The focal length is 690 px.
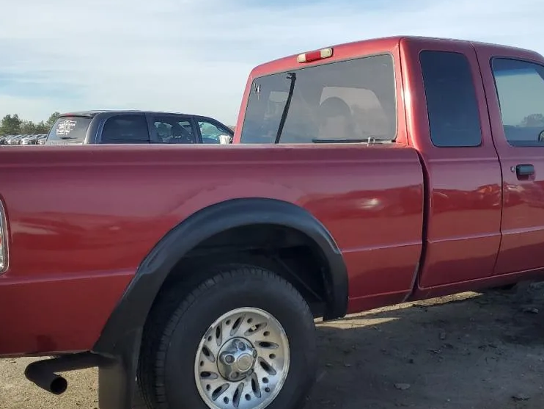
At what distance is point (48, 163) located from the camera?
2.74m

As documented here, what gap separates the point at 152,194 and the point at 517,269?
264cm

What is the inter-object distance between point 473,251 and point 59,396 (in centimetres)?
259

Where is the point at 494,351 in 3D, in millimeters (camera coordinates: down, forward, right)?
(1038, 4835, 1575)

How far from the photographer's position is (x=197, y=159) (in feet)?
10.2

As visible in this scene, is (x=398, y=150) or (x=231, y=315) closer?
(x=231, y=315)

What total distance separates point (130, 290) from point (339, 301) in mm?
1176

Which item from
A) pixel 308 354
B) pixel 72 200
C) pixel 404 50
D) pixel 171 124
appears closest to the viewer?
pixel 72 200

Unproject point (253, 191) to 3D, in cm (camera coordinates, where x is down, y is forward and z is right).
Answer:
(-6, 324, -9)

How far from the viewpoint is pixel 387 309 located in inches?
235

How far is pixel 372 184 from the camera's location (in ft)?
11.9

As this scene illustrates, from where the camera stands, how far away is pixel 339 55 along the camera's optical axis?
14.8ft

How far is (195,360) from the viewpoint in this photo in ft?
10.1

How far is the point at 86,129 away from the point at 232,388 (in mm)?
8171

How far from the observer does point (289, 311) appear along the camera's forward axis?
3325mm

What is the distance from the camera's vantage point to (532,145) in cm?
449

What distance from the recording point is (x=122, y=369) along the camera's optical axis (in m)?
2.92

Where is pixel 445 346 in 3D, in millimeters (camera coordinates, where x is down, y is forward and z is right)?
(1028, 4948, 1254)

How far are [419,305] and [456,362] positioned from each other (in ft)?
4.95

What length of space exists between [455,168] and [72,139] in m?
8.18

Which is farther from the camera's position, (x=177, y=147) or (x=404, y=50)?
(x=404, y=50)

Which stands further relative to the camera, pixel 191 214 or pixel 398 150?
pixel 398 150

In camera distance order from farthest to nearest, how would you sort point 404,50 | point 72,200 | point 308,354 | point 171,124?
1. point 171,124
2. point 404,50
3. point 308,354
4. point 72,200
